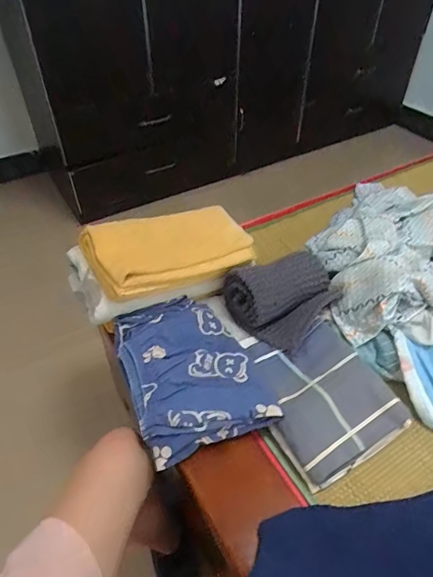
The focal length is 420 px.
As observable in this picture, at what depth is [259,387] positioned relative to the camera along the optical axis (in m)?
0.660

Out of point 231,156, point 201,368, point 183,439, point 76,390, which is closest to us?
point 183,439

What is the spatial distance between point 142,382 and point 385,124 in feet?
7.667

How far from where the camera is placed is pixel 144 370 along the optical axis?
0.673m

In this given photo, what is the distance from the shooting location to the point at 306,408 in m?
0.650

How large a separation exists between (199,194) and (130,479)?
1707 mm

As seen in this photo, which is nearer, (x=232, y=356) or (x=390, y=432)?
(x=390, y=432)

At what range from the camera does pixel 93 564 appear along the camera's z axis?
18.79 inches

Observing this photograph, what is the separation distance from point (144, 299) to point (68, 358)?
2.630 ft

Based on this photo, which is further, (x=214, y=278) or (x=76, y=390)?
(x=76, y=390)

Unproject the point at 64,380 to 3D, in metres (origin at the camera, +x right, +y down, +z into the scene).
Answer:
(-0.514, 0.310, 1.419)

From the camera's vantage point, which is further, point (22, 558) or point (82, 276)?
point (82, 276)

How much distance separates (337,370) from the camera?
2.282 feet

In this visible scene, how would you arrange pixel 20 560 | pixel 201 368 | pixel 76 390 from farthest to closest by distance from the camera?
1. pixel 76 390
2. pixel 201 368
3. pixel 20 560

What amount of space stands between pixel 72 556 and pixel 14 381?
53.59 inches

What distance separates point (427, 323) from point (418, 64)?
6.560 ft

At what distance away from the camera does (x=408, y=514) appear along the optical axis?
0.571 m

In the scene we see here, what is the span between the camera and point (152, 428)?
0.614 metres

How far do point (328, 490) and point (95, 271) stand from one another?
501 millimetres

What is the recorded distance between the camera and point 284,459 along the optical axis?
617 millimetres

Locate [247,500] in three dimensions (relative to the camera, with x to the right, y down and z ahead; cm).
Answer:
(4.5, 30.5, 60.3)

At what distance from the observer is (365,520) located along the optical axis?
1.809 ft

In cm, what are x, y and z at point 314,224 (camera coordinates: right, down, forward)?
(26.6, -17.2, 113.8)
